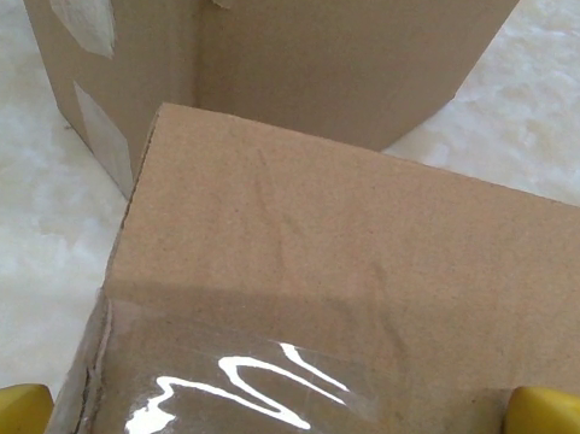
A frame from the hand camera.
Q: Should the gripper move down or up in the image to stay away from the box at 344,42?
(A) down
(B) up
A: (A)
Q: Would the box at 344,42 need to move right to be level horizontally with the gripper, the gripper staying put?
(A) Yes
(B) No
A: (B)
